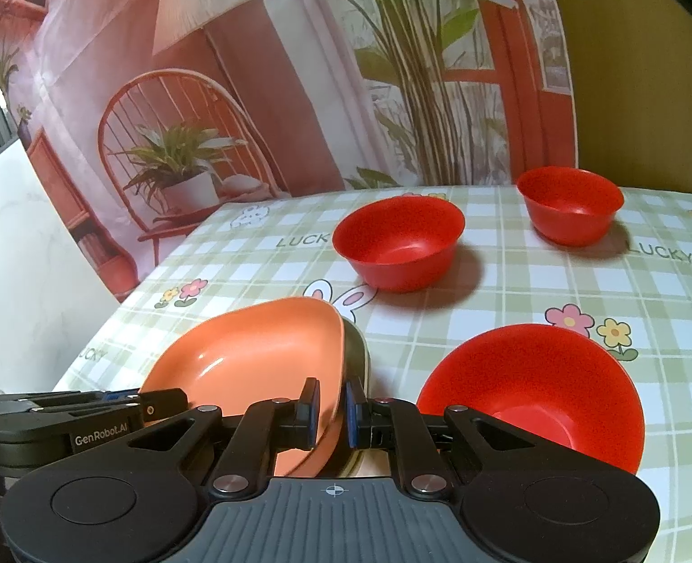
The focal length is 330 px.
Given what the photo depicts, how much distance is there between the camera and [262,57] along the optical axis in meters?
0.42

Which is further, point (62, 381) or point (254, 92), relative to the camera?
point (254, 92)

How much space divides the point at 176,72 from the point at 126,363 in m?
0.48

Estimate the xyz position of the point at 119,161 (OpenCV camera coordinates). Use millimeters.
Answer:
(-501, -279, 599)

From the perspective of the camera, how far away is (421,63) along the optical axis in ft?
1.27

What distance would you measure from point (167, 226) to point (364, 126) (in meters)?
0.54

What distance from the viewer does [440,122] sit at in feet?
1.46

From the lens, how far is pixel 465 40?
1.121ft

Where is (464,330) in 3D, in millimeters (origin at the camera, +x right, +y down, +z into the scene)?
(89, 36, 243)

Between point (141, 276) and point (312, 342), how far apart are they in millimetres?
854

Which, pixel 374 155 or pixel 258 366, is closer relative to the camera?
pixel 258 366

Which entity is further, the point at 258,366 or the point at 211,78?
the point at 211,78

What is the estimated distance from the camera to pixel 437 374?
0.16 meters

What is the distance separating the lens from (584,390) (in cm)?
14.5

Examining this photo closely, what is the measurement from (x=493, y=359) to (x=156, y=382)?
202mm

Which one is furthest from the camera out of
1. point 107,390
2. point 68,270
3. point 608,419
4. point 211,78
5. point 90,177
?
point 68,270

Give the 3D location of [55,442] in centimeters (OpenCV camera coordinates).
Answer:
(-11.3, 6.0, 8.3)

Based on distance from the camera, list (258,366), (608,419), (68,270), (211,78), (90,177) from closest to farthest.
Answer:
(608,419) < (258,366) < (211,78) < (90,177) < (68,270)

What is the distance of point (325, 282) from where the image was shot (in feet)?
1.11

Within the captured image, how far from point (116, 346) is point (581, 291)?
0.51 m

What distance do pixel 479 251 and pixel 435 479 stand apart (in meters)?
0.29

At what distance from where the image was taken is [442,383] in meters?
0.16

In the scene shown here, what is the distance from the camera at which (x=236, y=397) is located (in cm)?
18.7
